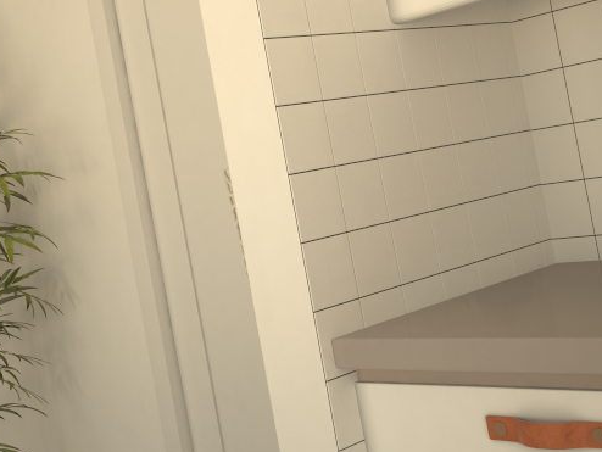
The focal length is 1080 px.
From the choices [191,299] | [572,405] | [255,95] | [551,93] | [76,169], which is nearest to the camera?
[572,405]

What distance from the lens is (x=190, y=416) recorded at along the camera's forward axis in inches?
109

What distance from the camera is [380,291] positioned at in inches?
63.6

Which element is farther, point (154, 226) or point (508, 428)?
point (154, 226)

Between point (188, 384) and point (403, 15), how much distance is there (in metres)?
1.39

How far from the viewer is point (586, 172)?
1.88m

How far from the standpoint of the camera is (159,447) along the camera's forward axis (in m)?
2.84

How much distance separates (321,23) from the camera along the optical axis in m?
1.58

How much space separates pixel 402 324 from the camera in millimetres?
1554

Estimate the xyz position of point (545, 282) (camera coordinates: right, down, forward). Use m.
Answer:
(0.38, 0.08, 1.74)

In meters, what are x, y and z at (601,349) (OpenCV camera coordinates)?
(0.33, 0.13, 1.25)

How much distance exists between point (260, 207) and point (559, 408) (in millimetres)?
484

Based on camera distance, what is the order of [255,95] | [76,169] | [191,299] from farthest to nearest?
[76,169], [191,299], [255,95]

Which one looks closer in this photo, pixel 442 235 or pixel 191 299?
pixel 442 235

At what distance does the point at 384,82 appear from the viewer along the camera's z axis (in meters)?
1.67

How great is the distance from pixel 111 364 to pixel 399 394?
62.1 inches

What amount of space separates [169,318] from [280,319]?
4.11ft

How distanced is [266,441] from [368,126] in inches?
46.9

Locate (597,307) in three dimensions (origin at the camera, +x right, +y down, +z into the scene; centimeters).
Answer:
(37, 10, 144)

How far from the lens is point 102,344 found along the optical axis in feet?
9.67

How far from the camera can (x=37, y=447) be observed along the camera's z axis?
3275 millimetres

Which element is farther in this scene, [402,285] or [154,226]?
[154,226]

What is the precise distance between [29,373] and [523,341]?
2.23 metres
